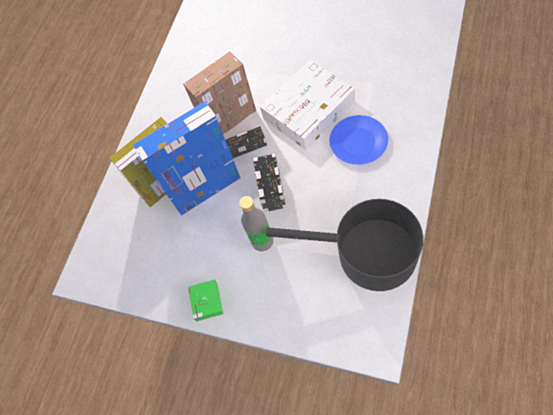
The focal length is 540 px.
Depth of the bottle at [255, 225] from the viewer?
roughly 1.3 m
distance camera the box at [308, 104]
roughly 1.5 m
From where this photo was taken, how far away is pixel [207, 49]?
roughly 1.7 m
Taking 1 m as the threshold, is pixel [518, 177] beyond it from the camera? (Y/N)
Y
Please tell me the depth of pixel [205, 304] as seen from the camera.
roughly 1.3 m
Is pixel [436, 218] or pixel [308, 126] the nearer one?
pixel [308, 126]
